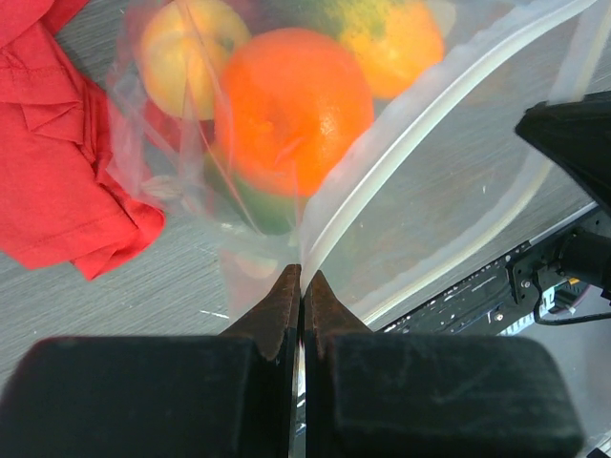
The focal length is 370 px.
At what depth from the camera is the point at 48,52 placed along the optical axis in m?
0.237

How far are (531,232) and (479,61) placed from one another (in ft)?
1.435

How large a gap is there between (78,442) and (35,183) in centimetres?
28.5

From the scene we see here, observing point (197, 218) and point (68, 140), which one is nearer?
point (68, 140)

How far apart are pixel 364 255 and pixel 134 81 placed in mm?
256

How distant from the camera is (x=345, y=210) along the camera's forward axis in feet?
0.335

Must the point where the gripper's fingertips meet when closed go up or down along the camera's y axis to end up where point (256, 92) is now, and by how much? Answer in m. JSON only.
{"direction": "up", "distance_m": 0.076}

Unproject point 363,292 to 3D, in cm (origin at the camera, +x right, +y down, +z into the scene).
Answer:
(6.1, 6.6, 39.8)

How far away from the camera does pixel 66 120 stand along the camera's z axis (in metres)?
0.250

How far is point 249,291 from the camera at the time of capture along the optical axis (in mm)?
354

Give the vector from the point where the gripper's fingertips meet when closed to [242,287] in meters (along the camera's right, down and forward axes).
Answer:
(-0.057, 0.037, 0.202)

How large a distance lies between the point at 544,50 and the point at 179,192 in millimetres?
394

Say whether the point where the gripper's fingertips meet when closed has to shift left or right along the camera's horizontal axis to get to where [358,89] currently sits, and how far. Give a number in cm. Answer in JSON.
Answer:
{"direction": "right", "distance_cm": 2.6}

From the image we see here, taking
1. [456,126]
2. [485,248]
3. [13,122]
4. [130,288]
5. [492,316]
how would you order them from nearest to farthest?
[13,122] < [130,288] < [456,126] < [485,248] < [492,316]

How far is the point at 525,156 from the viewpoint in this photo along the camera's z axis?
1.410 ft

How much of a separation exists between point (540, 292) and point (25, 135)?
22.96 inches

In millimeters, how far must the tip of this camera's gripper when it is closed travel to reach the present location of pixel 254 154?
58

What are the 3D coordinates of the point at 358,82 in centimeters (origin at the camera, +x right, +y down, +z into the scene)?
(2.4, -6.8, 17.2)

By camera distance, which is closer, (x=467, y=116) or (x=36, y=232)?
(x=36, y=232)

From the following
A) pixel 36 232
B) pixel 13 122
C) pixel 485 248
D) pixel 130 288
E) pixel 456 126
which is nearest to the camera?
pixel 13 122

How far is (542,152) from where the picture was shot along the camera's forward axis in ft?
0.572

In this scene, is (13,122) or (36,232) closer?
(13,122)

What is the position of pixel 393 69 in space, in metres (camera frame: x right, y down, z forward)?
(0.042, -0.078, 0.180)

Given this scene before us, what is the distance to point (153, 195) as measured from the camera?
0.287m

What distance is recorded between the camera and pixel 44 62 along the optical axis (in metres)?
0.237

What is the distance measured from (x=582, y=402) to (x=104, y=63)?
2.725ft

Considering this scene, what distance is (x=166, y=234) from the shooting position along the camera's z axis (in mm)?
313
